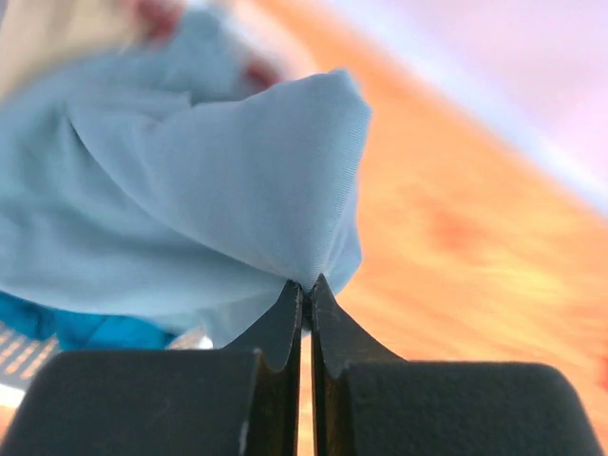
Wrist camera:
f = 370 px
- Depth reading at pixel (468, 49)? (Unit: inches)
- 17.2 inches.
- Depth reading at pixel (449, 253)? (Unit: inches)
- 19.8 inches.
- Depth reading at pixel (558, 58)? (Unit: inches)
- 15.5 inches.
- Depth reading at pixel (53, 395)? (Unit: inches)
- 1.2 inches.
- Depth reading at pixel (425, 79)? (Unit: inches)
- 18.7 inches.
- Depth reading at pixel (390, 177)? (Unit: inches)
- 18.3 inches.
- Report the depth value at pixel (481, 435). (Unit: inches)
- 1.1 inches.
